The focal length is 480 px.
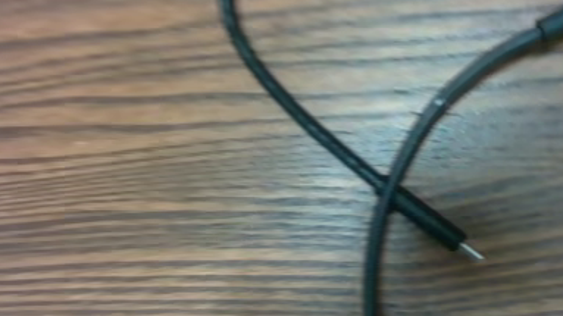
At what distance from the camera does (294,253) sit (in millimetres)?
150

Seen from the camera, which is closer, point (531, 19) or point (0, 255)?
point (531, 19)

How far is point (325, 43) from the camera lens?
0.151 meters

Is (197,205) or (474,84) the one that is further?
(197,205)

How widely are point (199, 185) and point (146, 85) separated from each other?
38 millimetres

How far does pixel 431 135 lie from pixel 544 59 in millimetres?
39

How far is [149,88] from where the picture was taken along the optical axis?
0.549 ft

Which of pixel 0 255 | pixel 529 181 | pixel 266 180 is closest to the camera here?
pixel 529 181

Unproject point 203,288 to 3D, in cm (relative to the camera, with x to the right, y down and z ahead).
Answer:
(-2.5, 4.3, 15.7)

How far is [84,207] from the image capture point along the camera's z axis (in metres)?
0.172

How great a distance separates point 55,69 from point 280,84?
81 mm

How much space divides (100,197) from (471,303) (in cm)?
12.6

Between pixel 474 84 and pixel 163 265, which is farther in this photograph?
pixel 163 265

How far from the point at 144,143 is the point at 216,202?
32 millimetres

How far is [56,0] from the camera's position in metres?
0.179

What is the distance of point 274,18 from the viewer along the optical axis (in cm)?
15.6

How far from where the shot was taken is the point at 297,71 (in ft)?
0.502

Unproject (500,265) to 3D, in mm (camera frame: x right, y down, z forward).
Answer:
(64, 31, 131)

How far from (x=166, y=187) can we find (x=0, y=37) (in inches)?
3.26

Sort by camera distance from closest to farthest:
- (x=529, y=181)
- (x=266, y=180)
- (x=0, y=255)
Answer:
(x=529, y=181)
(x=266, y=180)
(x=0, y=255)

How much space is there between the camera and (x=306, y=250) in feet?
0.487

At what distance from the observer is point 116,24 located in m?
0.172

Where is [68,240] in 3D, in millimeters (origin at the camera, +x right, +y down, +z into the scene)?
(-73, 29, 173)
